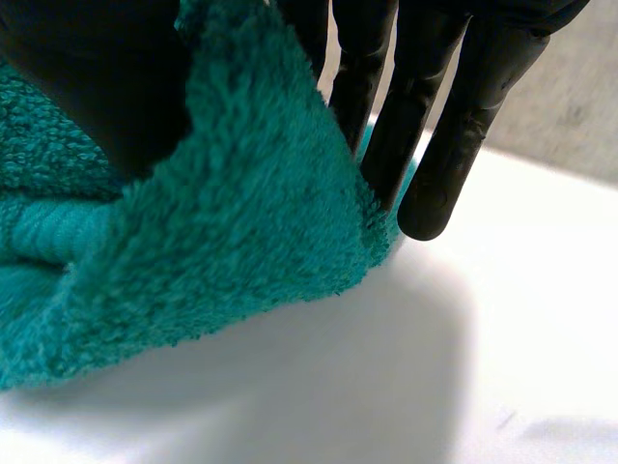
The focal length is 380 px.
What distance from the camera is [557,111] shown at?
0.505 metres

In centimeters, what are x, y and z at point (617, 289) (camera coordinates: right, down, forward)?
(17.2, 3.3, 20.8)

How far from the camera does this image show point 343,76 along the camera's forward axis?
0.133 meters

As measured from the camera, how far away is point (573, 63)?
483mm

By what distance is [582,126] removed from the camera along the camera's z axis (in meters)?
0.495

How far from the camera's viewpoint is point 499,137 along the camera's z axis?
552mm

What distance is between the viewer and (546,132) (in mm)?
519

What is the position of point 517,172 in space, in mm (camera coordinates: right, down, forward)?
(246, -66, 441)

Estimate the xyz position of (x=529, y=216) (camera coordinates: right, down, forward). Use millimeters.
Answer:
(173, -10, 292)

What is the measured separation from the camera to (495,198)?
314 mm

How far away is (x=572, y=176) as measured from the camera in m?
0.504

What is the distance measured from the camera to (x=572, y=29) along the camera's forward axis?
47.4 centimetres
